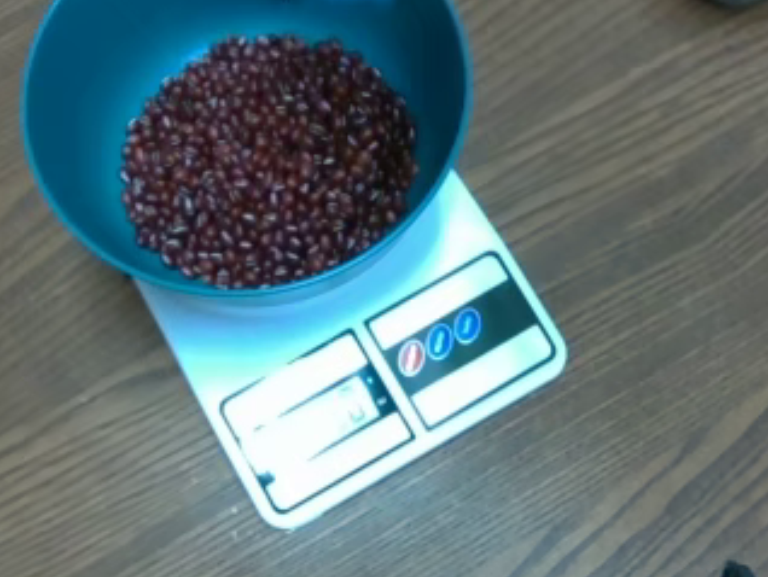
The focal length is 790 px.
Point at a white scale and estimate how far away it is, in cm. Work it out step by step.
Pixel: (341, 380)
Endpoints: (206, 414), (503, 247)
Apparent size = sqrt((503 - 206)^2 + (414 - 247)^2) = 341 px
Real size: about 15.1 cm
Distance = focal length * real size / apparent size = 790 * 15.1 / 341 = 35.0 cm
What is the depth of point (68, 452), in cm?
35.9
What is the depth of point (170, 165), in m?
0.34
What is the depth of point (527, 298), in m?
0.35
